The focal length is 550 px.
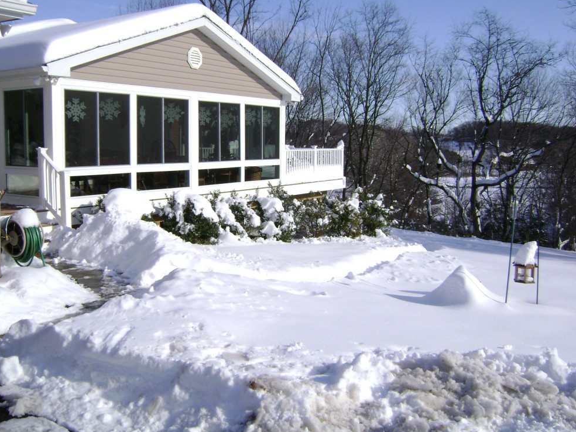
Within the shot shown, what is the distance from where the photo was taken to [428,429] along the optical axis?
3.39m

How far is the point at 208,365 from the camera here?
3959mm

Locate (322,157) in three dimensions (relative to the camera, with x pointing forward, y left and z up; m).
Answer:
(17.02, -1.06, 1.83)

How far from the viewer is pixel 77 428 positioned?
366 cm

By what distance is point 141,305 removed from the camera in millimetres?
5207

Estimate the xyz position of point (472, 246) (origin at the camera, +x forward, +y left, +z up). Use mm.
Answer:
(15766, -5318, -868)

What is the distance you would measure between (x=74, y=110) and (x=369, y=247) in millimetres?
6386

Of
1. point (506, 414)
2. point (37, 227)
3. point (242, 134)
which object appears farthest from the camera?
point (242, 134)

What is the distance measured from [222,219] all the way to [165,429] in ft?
24.8

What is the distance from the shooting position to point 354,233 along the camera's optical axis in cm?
1344

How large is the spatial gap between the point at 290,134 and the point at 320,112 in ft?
7.43

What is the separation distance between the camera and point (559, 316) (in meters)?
6.31

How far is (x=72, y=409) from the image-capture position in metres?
3.87

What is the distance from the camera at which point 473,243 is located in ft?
54.6

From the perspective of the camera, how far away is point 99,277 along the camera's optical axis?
7599mm

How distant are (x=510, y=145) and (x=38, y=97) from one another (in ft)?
89.0

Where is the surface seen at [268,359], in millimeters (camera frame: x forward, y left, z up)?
(4252, 152, -1116)

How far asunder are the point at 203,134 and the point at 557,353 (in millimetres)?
9845

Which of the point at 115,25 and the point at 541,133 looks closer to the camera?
the point at 115,25

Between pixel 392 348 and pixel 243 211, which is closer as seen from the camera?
pixel 392 348

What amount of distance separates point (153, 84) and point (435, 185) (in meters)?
20.4

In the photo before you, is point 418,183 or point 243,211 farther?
point 418,183

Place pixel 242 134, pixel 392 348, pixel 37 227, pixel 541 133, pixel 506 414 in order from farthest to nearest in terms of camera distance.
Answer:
pixel 541 133
pixel 242 134
pixel 37 227
pixel 392 348
pixel 506 414
